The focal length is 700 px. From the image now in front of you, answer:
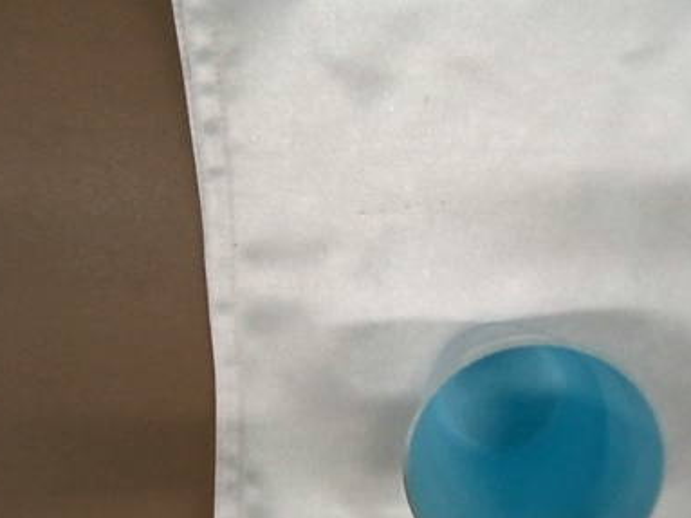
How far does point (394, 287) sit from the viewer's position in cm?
27.7

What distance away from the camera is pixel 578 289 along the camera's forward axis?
0.270 metres

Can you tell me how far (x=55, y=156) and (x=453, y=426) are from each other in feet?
0.625

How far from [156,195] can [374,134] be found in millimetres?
89

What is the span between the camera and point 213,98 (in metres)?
0.275

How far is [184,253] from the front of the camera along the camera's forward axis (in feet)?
0.941

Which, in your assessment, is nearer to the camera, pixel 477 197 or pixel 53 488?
pixel 477 197

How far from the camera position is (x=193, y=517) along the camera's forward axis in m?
0.292

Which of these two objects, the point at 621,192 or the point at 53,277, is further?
the point at 53,277

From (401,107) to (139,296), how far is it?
0.420 ft

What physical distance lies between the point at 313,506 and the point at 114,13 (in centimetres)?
20.7

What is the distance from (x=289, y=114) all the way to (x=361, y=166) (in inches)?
1.32

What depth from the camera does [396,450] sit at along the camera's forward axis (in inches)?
10.96

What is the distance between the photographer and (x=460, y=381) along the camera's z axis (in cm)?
27.6

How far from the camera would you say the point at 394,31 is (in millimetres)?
269

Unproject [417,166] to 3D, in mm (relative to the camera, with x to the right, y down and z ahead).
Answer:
(28, -35, 273)

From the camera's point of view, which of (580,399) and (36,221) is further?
(36,221)

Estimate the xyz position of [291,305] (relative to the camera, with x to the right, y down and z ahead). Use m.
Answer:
(-0.021, 0.019, 0.281)

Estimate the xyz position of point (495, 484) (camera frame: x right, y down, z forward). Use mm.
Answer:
(58, 87, 259)

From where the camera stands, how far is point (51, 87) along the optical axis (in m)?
0.288

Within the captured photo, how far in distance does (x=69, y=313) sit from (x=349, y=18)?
6.29 inches
